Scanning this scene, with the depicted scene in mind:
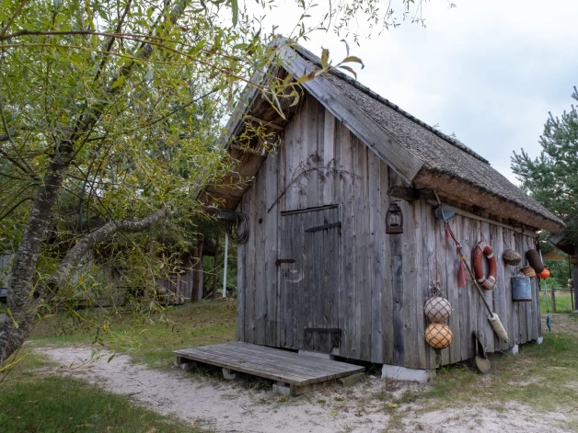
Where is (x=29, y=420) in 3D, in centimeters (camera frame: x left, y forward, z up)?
(199, 349, -157)

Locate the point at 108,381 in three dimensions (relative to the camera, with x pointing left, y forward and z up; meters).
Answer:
(2.20, 5.54, -2.01)

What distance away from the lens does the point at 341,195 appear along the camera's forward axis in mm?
5973

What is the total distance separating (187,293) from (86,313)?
15117 millimetres

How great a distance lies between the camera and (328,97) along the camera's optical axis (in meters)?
5.60

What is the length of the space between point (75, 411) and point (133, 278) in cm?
125

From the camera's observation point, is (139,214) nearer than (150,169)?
No

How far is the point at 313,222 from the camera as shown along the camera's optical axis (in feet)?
20.5

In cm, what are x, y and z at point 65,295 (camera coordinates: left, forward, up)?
(137, 280, -49)

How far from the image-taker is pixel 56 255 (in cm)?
392

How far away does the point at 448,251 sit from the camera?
566cm

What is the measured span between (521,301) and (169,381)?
5.59m

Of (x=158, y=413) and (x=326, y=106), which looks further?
(x=326, y=106)

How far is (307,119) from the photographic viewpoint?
6.47m

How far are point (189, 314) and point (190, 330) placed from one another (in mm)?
2941

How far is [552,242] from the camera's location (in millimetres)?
13546

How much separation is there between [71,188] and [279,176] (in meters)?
3.56

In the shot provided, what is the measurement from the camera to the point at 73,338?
895 cm

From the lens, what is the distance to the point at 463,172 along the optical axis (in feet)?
18.8

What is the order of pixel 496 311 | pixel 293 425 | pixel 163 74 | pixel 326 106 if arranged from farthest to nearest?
pixel 496 311, pixel 326 106, pixel 293 425, pixel 163 74

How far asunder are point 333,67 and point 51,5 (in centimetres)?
176

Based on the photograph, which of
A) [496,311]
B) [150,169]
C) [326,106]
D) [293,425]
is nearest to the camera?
[150,169]

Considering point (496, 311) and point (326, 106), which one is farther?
point (496, 311)
